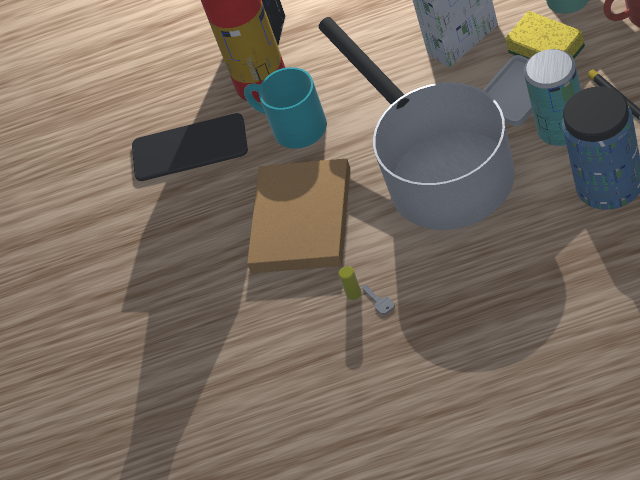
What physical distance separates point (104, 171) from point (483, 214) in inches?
21.62

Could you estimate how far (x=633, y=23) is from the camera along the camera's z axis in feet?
9.555

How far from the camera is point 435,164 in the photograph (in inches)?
111.64

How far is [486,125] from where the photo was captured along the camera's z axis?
111.21 inches

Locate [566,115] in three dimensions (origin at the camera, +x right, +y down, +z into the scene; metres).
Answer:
(0.301, -0.152, 2.645)

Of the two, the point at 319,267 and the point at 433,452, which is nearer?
the point at 433,452

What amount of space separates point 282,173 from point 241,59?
0.570 ft

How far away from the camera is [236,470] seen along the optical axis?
2616mm

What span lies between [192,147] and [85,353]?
344 mm

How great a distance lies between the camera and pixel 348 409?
263.3 cm

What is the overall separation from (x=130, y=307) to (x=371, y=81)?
43.0 centimetres

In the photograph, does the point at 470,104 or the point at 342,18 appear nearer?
the point at 470,104

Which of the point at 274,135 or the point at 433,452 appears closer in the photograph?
the point at 433,452

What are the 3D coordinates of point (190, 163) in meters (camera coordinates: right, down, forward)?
(-0.175, -0.104, 2.931)

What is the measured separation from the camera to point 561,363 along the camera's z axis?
2.603 metres

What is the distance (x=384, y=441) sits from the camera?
259.3cm

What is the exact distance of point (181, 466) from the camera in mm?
2638

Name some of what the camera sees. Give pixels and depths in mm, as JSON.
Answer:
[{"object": "mug", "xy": [290, 107], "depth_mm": 2851}, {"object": "box", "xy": [299, 216], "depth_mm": 2810}]
